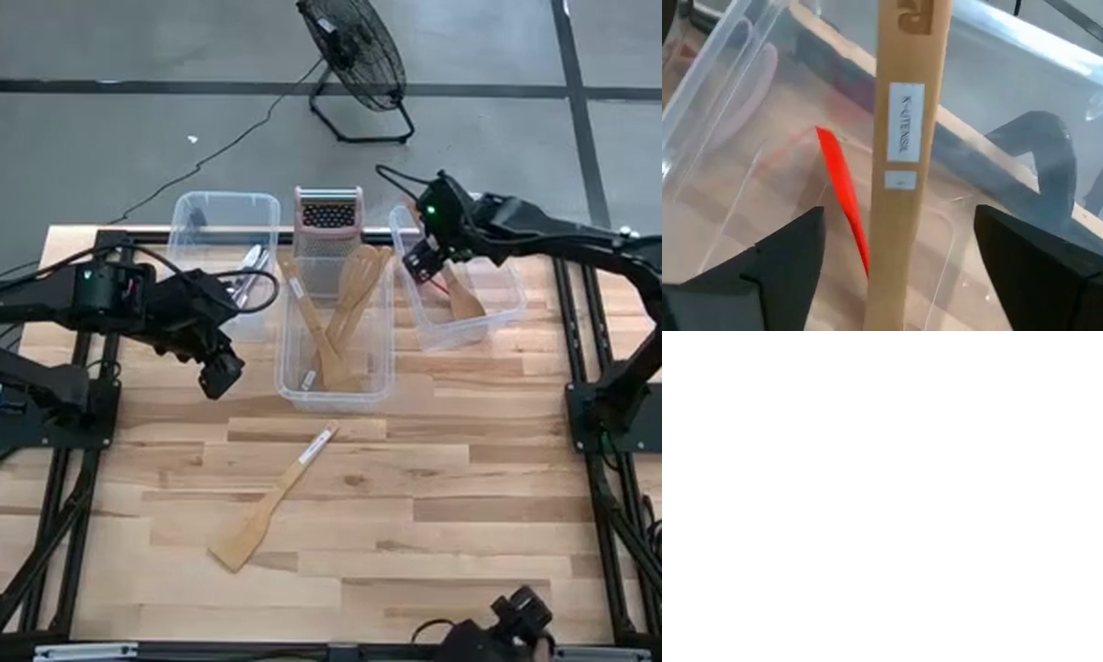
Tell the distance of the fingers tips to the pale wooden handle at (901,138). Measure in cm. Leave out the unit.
2.9
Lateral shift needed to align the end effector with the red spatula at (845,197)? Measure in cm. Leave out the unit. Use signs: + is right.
-3.4
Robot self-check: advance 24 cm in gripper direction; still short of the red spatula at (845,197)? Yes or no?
no
